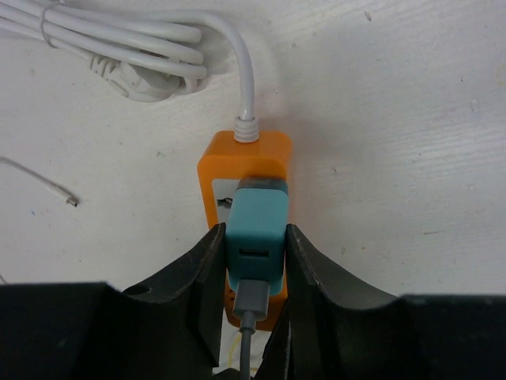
- the teal plug_width: 0.025 m
- the teal plug maximum length: 0.050 m
- distance camera to the orange socket strip: 0.159 m
- the teal plug camera distance: 0.134 m
